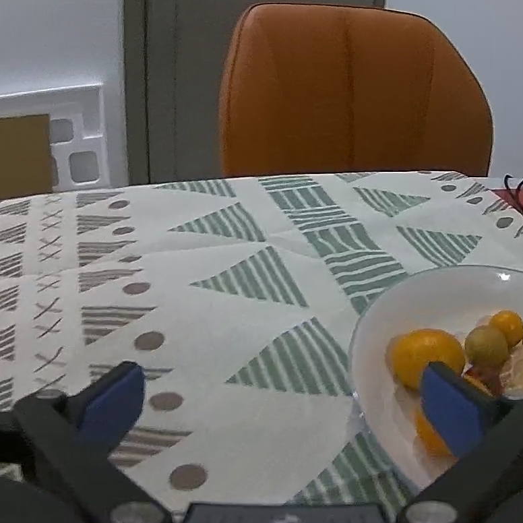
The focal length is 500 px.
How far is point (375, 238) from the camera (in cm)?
41.9
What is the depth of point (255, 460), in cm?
23.4
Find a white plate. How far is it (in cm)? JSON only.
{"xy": [449, 300], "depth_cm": 31.4}
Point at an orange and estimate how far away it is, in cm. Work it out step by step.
Pixel: (412, 352)
Endpoints: (391, 369), (460, 343)
Apparent size = √((460 - 391)² + (369 - 343)²) = 74 px
Actual size ≈ 4.1 cm
Distance = focal length × actual size / apparent size = 500 × 4.1 / 74 = 27.7 cm
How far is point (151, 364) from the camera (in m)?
0.28
